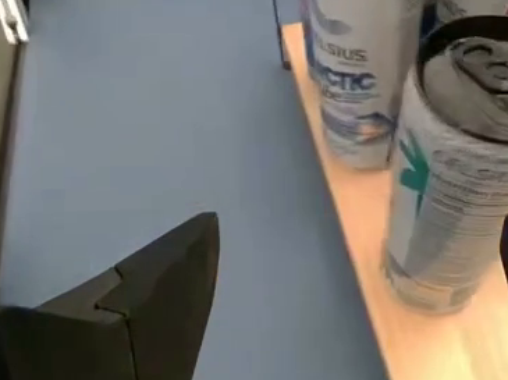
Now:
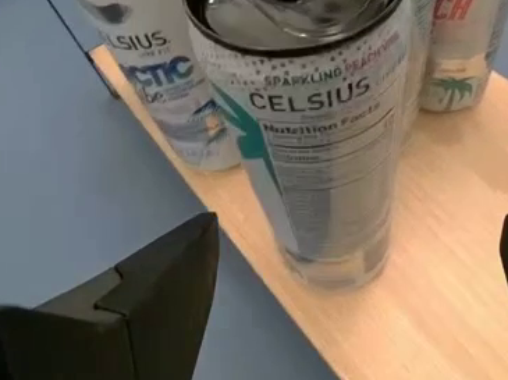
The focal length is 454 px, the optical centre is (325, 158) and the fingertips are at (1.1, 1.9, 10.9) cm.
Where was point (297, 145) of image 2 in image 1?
[450, 195]
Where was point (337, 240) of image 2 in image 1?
[438, 271]
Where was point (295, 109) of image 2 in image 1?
[464, 173]
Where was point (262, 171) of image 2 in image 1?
[410, 199]
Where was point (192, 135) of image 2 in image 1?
[346, 133]
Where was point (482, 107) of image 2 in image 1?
out of view
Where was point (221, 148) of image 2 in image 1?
[365, 151]
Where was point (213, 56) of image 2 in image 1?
[419, 111]
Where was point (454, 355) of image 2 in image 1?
out of view
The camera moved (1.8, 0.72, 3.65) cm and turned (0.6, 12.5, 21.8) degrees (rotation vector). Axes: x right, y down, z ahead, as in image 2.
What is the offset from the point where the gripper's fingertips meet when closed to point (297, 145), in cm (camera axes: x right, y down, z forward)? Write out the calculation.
Match in image 1: (450, 195)
Lens distortion: small
With the camera's turn undone = (450, 195) rotated by (-0.6, -12.5, -21.8) degrees = (356, 169)
Shift in x = 356 - 297 = 59 px
Pixels from centre = 356 - 325 = 31 px
Depth = (focal length * move right - pixels from centre * move ahead) / shift = (454 * 1.8 - 31 * 3.65) / 59 = (817.2 - 113.15) / 59 = 704.05 / 59 = 11.9 cm
Right of the camera = (x - centre x) * depth / focal length = (297 - 325) * 11.9 / 454 = -0.7 cm
Down from the camera = (y - centre y) * depth / focal length = (145 - 158) * 11.9 / 454 = -0.3 cm
Offset = (right, down, depth) - fingertips = (-0.7, -0.3, 11.9) - (1.1, 1.9, 10.9) = (-1.8, -2.2, 1.0) cm
Between the fingers? no
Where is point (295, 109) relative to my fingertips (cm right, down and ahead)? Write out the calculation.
Match in image 1: (464, 173)
Lens distortion: small
With the camera's turn undone = (464, 173) rotated by (-0.6, -12.5, -21.8) degrees = (360, 145)
Shift in x = 360 - 295 = 65 px
Pixels from centre = 360 - 325 = 35 px
Depth = (focal length * move right - pixels from centre * move ahead) / shift = (454 * 1.8 - 35 * 3.65) / 65 = (817.2 - 127.75) / 65 = 689.45 / 65 = 10.6 cm
Right of the camera = (x - centre x) * depth / focal length = (295 - 325) * 10.6 / 454 = -0.7 cm
Down from the camera = (y - centre y) * depth / focal length = (109 - 158) * 10.6 / 454 = -1.1 cm
Offset = (right, down, depth) - fingertips = (-0.7, -1.1, 10.6) - (1.1, 1.9, 10.9) = (-1.8, -3.0, -0.3) cm
Between the fingers? no
